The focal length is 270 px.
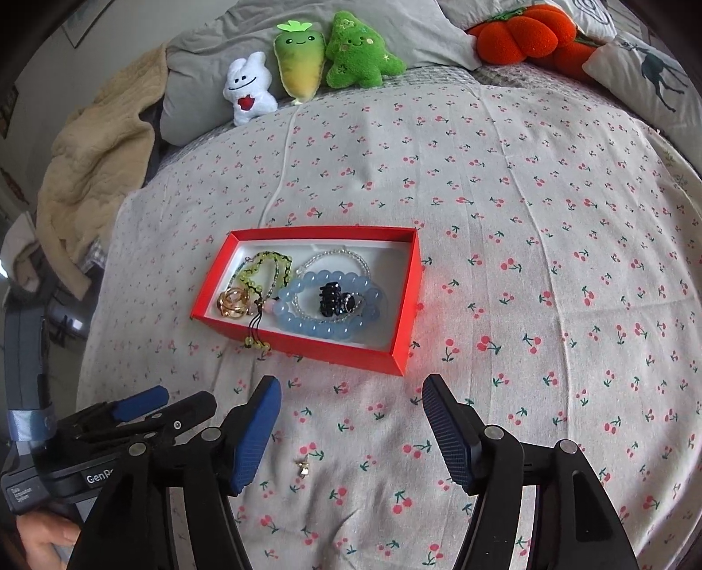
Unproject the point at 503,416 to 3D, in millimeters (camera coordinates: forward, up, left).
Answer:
(150, -88, -105)

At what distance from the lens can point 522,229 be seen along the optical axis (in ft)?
0.71

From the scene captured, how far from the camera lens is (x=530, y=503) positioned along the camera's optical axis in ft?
0.35

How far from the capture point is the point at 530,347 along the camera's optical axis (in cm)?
16.8

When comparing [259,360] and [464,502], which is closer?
[464,502]

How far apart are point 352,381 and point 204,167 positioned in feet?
1.51

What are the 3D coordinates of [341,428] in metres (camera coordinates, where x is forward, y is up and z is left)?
(0.179, -0.104, 0.007)

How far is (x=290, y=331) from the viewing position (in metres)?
0.19

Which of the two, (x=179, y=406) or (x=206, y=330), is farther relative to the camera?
(x=206, y=330)

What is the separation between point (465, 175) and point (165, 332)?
40.1 cm

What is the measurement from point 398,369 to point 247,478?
0.13 m

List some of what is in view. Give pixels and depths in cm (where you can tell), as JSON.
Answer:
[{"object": "beige blanket", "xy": [94, 161]}, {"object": "green bead string", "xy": [262, 268]}, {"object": "blue bead bracelet", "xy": [306, 328]}, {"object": "small gold earring", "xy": [302, 469], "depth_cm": 17.0}, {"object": "red box", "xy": [306, 350]}, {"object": "orange pumpkin cushion", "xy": [523, 36]}]

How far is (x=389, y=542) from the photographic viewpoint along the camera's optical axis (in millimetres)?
118

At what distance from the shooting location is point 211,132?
0.64 m

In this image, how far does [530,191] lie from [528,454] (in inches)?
11.12

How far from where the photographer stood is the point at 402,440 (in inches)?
6.36

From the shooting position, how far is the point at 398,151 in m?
0.31

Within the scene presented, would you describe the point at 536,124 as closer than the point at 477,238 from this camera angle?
No
